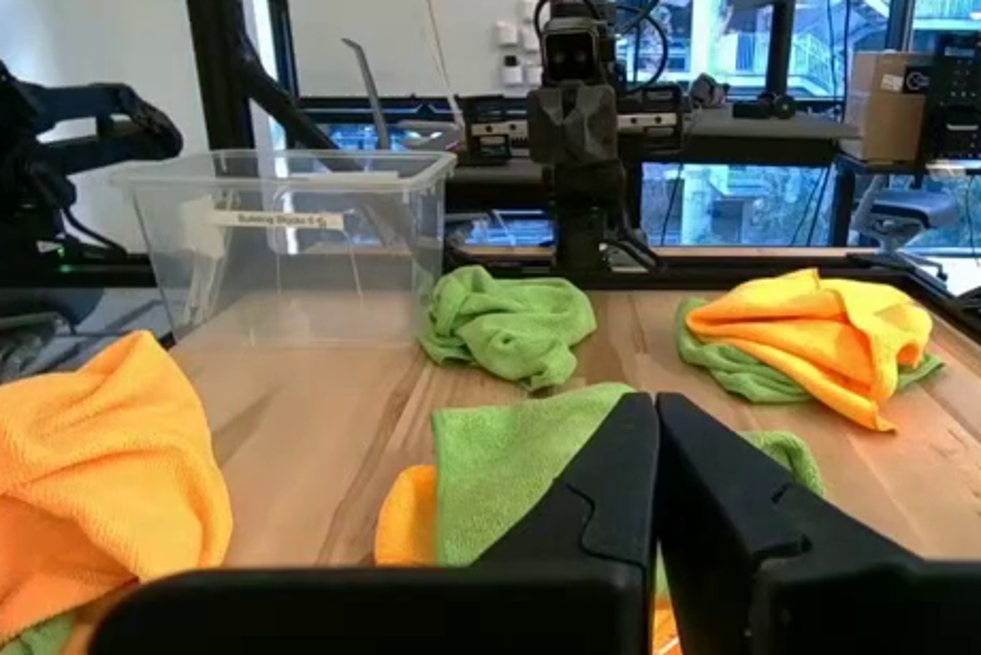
Would the orange cloth seen at column 830, row 331 be on the left or right hand side of a person looking over the camera's shoulder?
right

Would the green towel seen at column 43, row 636 be cut away before the middle if you cropped the photo bit by bit from its left side?
yes

